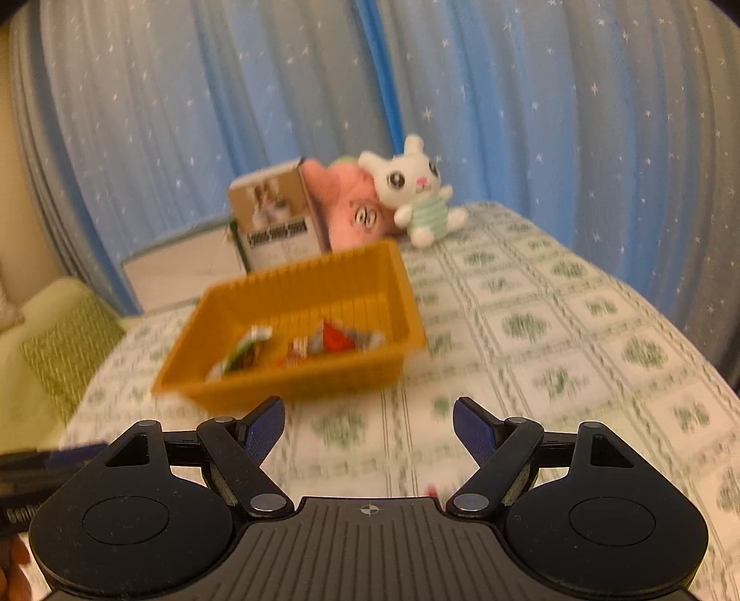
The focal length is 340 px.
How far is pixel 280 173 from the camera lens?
1.719 feet

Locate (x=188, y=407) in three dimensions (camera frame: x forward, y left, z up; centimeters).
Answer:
(35.9, 21.3, -10.3)

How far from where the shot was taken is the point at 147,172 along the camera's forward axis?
870 mm

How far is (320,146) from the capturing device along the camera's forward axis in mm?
762

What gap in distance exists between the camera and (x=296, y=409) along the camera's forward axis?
32.4cm

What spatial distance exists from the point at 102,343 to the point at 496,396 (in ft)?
4.299

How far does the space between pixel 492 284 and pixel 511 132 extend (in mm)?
488

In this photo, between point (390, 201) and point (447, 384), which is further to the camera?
point (390, 201)

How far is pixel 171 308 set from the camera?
2.030ft

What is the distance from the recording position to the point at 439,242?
0.571m

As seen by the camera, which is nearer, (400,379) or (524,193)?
(400,379)

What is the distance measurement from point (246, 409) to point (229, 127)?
81.8cm

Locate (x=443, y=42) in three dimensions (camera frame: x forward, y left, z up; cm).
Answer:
(52.8, -15.3, 56.8)

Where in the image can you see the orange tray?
(370, 370)

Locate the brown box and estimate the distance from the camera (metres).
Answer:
[278,217], 0.562 metres

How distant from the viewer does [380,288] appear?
0.448 metres

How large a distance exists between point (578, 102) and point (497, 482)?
2.826 feet

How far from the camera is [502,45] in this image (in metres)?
0.545

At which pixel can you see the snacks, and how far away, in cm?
(296, 346), 37.8 cm

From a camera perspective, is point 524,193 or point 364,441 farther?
point 524,193
